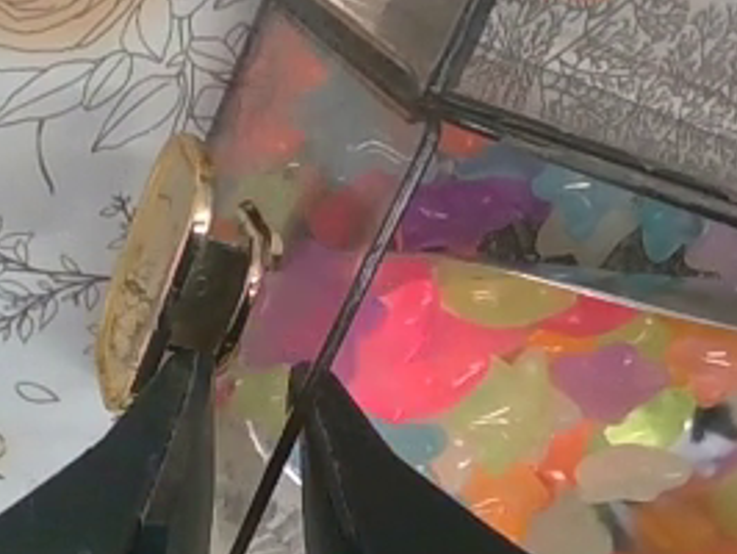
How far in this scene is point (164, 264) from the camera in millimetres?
150

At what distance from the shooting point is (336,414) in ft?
0.391

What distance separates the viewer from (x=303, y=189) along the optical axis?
0.500 ft

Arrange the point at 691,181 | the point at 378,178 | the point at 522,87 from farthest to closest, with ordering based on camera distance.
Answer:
1. the point at 691,181
2. the point at 522,87
3. the point at 378,178

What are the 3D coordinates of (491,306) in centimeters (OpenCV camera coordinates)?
(2.1, 0.5, 19.5)

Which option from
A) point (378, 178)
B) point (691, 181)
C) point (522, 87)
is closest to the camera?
point (378, 178)

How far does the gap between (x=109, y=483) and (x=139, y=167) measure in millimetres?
92

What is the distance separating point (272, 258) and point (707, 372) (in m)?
0.096

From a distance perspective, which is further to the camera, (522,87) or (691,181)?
(691,181)

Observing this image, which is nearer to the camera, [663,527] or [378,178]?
[378,178]

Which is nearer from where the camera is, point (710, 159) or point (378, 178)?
point (378, 178)

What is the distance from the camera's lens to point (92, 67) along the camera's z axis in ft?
0.551

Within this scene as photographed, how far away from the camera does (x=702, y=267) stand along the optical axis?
0.232 meters

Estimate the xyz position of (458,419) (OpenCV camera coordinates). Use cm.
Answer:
(1.6, 2.6, 19.9)

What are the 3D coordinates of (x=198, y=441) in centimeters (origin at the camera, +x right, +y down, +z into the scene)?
(-1.9, 1.8, 12.1)

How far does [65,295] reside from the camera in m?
0.184

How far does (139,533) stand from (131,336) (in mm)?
73

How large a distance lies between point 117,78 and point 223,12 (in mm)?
20

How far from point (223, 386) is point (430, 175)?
2.24 inches

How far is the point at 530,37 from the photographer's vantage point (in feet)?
0.636

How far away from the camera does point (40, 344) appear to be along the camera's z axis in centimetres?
18.7

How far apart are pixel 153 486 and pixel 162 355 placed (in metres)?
0.054

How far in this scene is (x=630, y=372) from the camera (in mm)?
204
